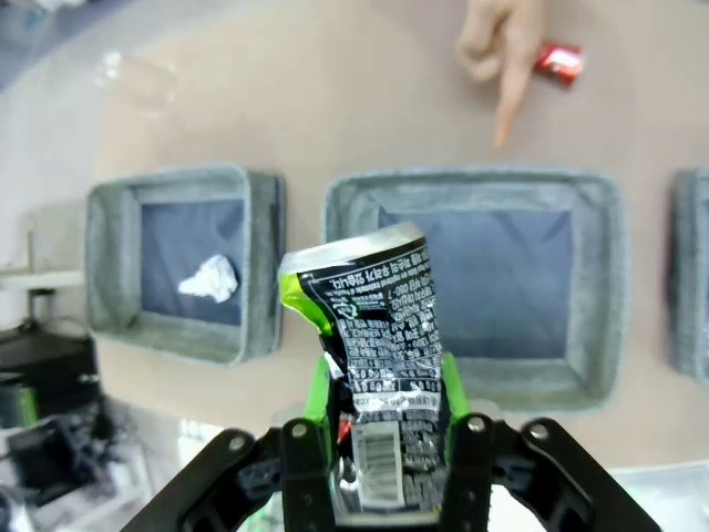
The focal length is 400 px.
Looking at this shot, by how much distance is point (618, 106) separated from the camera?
359 mm

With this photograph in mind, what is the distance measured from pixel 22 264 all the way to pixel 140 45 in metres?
1.605

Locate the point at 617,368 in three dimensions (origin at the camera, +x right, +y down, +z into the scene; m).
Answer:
(0.239, 0.084, 0.306)

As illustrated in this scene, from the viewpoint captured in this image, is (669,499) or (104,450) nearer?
(669,499)

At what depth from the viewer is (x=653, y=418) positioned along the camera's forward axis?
35.7 cm

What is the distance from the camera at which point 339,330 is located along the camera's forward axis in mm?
117

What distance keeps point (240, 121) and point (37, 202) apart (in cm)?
236.8

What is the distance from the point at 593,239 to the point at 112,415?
2.278 meters

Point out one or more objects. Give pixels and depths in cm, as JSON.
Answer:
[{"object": "dark crushed can", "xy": [371, 321], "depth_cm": 11.4}]

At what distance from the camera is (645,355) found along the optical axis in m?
0.362

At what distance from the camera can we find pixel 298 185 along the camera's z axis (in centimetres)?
47.6

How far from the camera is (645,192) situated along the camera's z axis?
0.356m

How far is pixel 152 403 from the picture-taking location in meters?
0.569

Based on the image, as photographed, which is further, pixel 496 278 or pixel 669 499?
pixel 669 499

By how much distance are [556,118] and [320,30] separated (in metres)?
0.310

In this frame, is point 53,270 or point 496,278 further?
point 53,270

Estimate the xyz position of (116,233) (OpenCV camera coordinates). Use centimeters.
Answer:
(-35.4, -6.4, 54.0)

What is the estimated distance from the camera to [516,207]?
0.397 m
